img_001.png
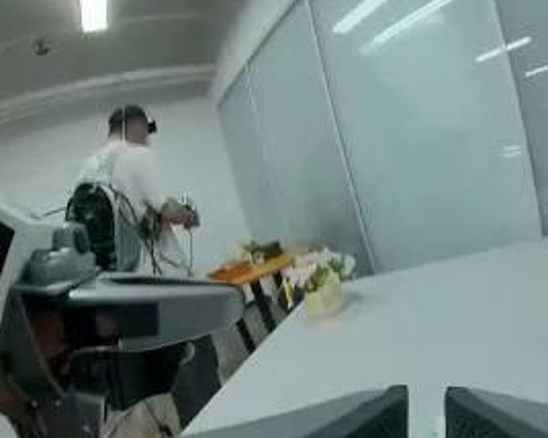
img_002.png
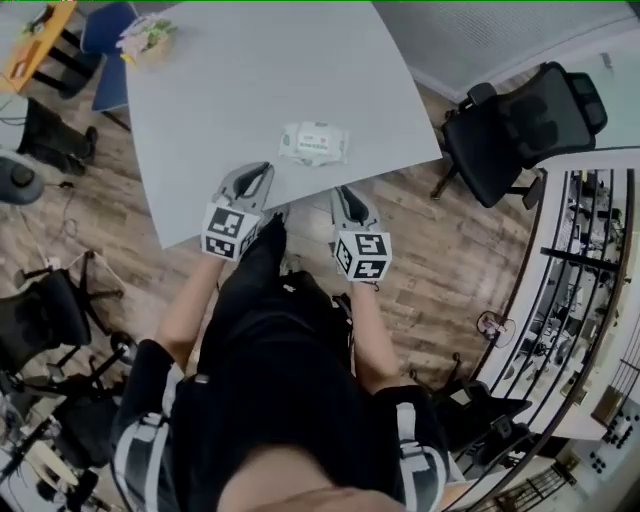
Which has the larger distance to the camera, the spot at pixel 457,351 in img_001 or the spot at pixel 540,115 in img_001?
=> spot at pixel 540,115 in img_001
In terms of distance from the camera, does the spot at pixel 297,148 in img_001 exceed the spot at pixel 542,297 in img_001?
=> Yes
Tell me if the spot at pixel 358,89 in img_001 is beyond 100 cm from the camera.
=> Yes
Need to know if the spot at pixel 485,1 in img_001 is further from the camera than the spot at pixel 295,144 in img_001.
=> No
